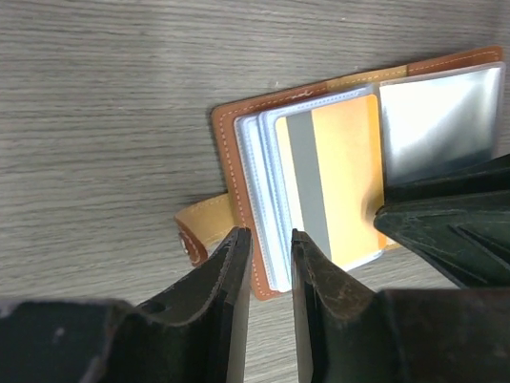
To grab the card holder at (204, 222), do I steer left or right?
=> Left
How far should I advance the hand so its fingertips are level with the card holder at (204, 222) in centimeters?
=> 1.9 centimetres
